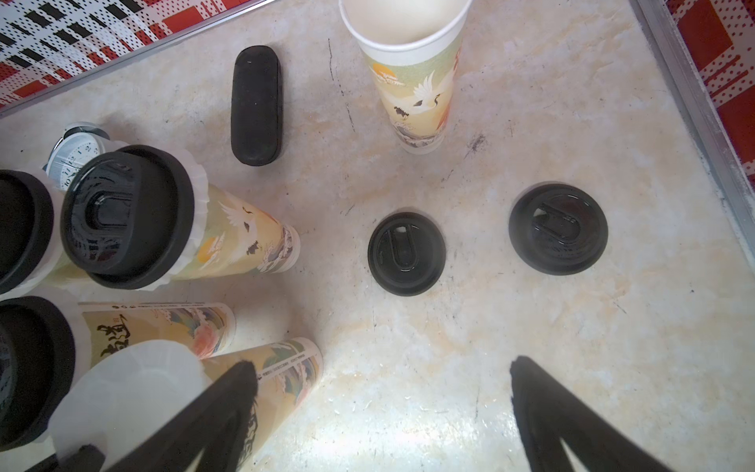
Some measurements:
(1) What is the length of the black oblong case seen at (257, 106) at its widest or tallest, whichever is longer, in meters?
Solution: 0.163
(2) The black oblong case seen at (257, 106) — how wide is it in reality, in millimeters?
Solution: 66
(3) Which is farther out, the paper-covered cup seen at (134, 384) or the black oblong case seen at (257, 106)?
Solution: black oblong case
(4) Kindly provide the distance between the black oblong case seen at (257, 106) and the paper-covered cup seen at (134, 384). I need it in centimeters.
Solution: 31.0
